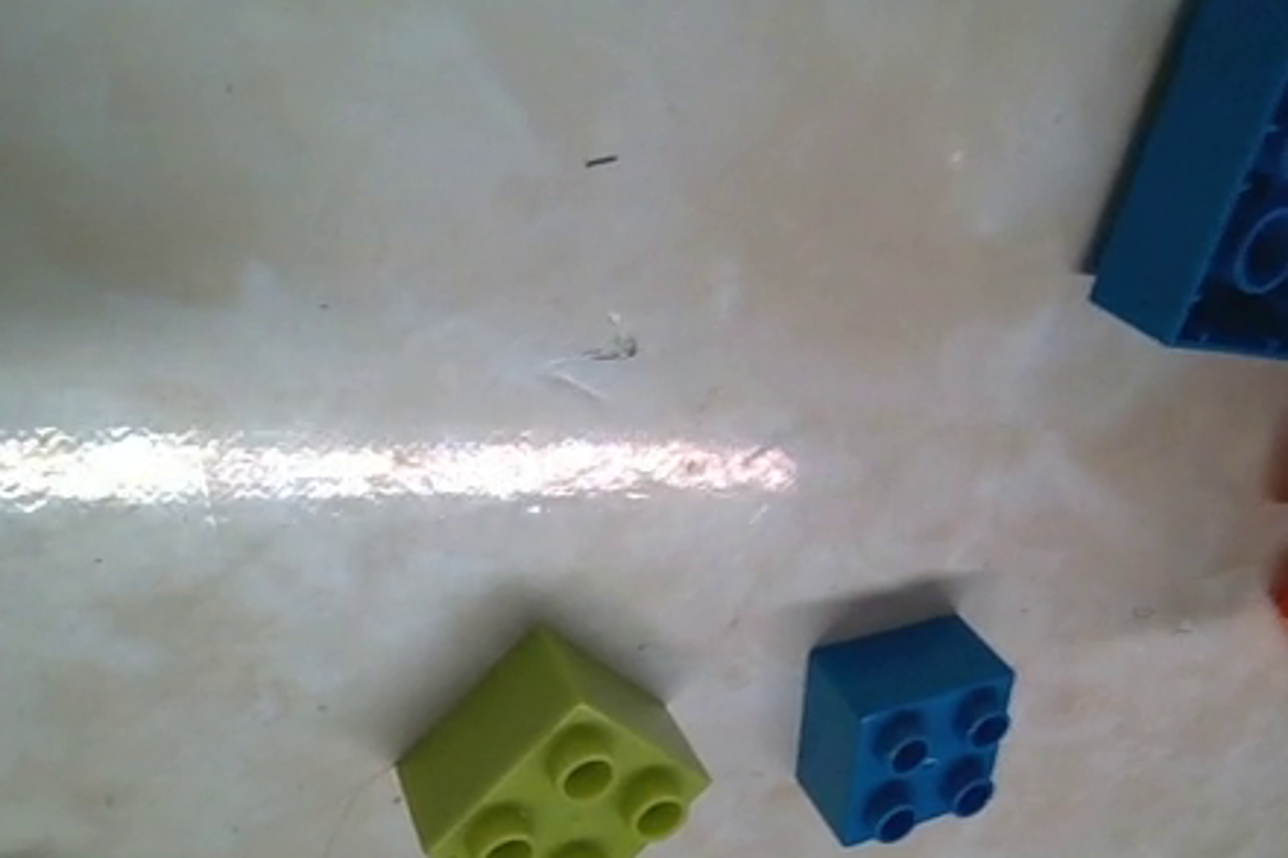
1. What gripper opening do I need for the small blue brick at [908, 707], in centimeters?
3.8 centimeters.
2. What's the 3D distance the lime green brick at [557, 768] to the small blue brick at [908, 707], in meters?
0.062 meters.
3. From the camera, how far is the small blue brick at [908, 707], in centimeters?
19.2 centimeters.
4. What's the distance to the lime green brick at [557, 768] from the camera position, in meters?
0.158 meters.
